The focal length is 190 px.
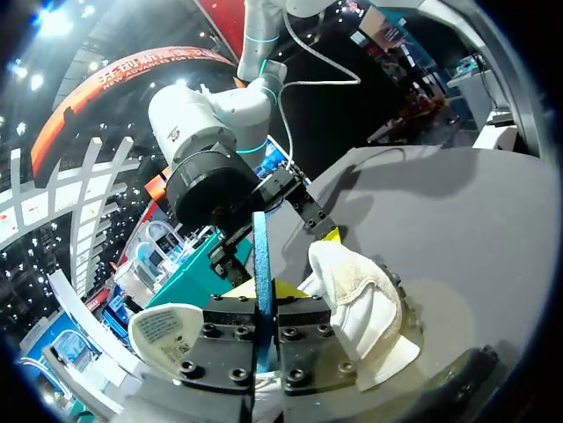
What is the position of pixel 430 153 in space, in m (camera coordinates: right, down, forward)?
(0.318, -0.117, 0.268)

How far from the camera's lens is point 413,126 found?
2.26 metres

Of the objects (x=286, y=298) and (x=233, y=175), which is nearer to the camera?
(x=286, y=298)

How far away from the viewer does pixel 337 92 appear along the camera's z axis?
1893mm

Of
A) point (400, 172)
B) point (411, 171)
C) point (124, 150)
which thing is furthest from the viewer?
point (124, 150)

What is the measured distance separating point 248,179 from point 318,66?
248.4 centimetres

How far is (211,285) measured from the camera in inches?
16.45

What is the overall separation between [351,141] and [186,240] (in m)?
5.51

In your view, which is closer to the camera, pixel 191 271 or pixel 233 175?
pixel 233 175

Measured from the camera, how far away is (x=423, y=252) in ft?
0.51

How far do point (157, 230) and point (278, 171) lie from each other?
6545mm

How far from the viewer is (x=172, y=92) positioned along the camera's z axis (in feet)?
0.73

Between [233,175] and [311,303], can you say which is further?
[233,175]

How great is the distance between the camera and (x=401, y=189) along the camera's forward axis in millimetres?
280

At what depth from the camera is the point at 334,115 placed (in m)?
2.02

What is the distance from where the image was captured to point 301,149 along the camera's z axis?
7.236ft

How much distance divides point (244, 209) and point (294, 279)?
0.653ft

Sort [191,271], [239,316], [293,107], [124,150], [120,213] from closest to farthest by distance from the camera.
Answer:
[239,316] < [191,271] < [293,107] < [124,150] < [120,213]

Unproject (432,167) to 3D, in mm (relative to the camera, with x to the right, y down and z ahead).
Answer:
(281, -77, 238)

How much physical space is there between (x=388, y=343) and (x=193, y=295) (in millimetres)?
429

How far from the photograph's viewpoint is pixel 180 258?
5.13 meters

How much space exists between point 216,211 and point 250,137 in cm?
19.2

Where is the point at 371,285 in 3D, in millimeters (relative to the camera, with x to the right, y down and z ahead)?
(54, 41, 88)
